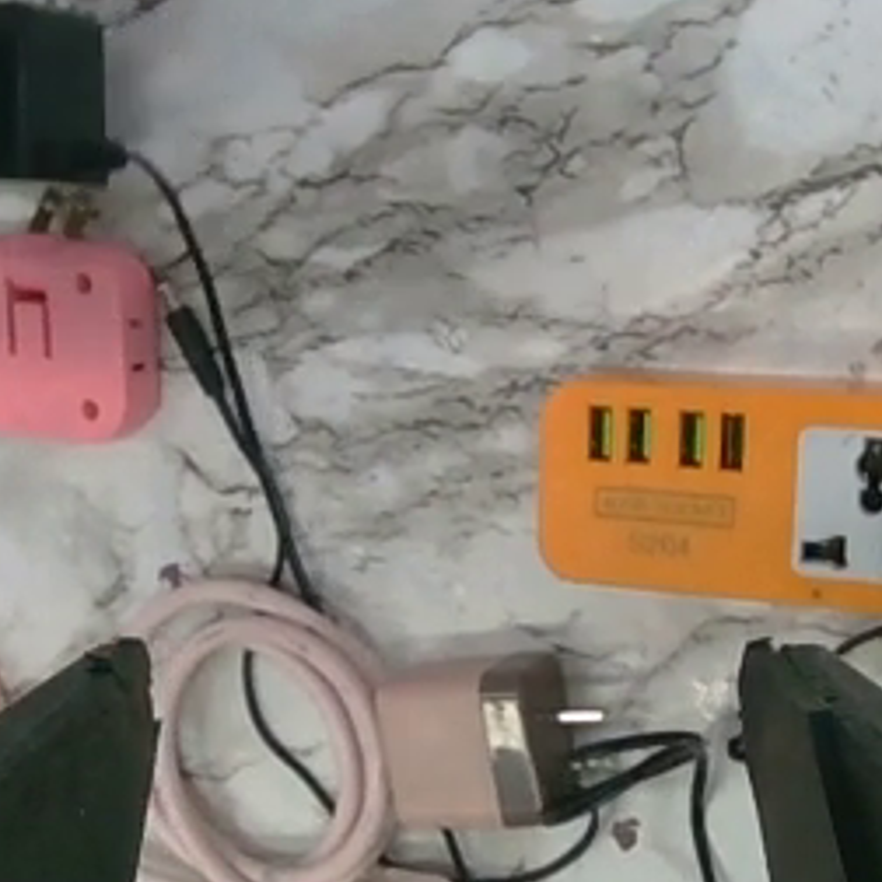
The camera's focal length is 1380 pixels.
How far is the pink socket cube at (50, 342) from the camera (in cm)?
39.4
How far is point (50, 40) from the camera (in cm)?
34.3
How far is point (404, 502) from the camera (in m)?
0.378
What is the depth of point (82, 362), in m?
0.388
